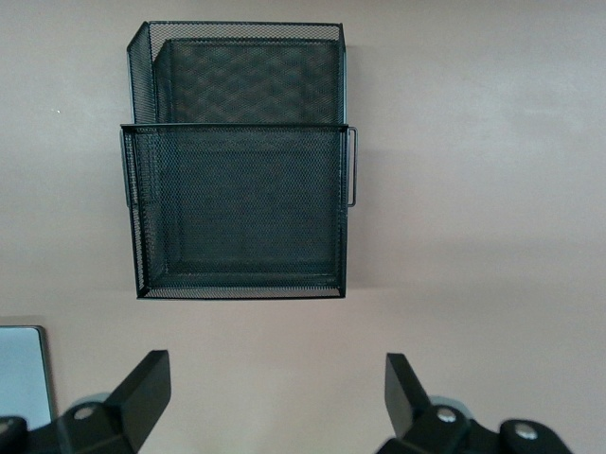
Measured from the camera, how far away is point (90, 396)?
614 mm

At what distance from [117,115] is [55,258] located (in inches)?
9.70

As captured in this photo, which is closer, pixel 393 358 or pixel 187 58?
pixel 393 358

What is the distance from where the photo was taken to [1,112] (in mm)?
532

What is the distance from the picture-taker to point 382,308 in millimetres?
595

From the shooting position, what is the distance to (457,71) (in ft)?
1.747

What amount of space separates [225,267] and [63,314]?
0.280 meters

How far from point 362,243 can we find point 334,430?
0.336 m

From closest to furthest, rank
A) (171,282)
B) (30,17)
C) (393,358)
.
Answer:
(393,358)
(171,282)
(30,17)

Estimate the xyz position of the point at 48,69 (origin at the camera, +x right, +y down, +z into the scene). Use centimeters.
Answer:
(-37.0, -22.9, 52.3)

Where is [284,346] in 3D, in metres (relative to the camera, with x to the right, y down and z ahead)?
(-0.035, 0.195, 0.603)

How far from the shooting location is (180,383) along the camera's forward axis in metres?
0.612

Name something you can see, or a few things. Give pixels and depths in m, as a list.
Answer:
- basket [236,160]: 0.540 m

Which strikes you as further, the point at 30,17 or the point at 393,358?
the point at 30,17

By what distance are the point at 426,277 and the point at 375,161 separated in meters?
0.204

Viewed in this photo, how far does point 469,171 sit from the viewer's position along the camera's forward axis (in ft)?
1.832

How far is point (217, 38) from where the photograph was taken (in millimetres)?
513

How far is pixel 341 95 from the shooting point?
485 mm
